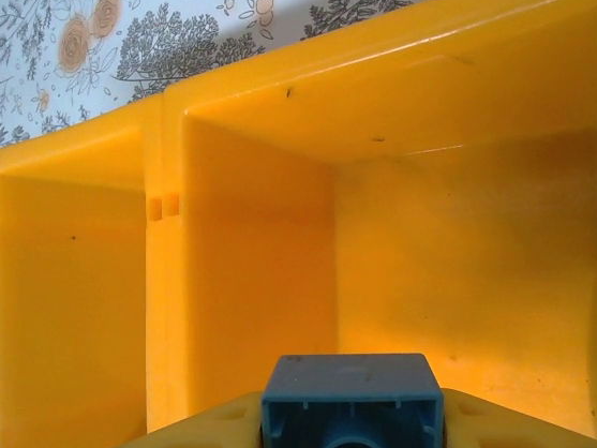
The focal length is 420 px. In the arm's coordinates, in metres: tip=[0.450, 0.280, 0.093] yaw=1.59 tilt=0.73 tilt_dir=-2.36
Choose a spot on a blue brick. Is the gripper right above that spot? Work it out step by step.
Blue brick: at (354, 422)
Where the gripper would land: (351, 411)
Error right in the image: about 0.011 m
Error up in the image: about 0.005 m (measured in the arm's xy plane; from this camera angle, the point appears below the landing spot)
Image right, in the arm's axes = (cos(yaw), sin(yaw)) = (cos(1.59), sin(1.59)) = (-0.019, 1.000)
Image up, in the arm's axes = (-sin(yaw), cos(yaw)) = (-1.000, -0.019)
Move = error right * image right + error up * image up = 0.011 * (-0.019, 1.000) + 0.005 * (-1.000, -0.019) = (-0.005, 0.011) m
Goal = tip + move = (0.450, 0.280) + (-0.005, 0.011) = (0.445, 0.291) m
Distance to move = sqrt((-0.005)^2 + 0.011^2) = 0.012 m
Lined up (within 0.02 m)? 0.012 < 0.02, so yes
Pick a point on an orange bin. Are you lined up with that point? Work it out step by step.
Orange bin: at (444, 179)
Where the gripper would land: (351, 411)
Error right in the image: about 0.001 m
Error up in the image: about 0.066 m
Image right, in the arm's axes = (cos(yaw), sin(yaw)) = (cos(1.59), sin(1.59)) = (-0.019, 1.000)
Image up, in the arm's axes = (-sin(yaw), cos(yaw)) = (-1.000, -0.019)
Move = error right * image right + error up * image up = 0.001 * (-0.019, 1.000) + 0.066 * (-1.000, -0.019) = (-0.066, 0.000) m
Goal = tip + move = (0.450, 0.280) + (-0.066, 0.000) = (0.384, 0.280) m
Distance to move = sqrt((-0.066)^2 + 0.000^2) = 0.066 m
Lined up (within 0.02 m)? 0.066 >= 0.02, so no
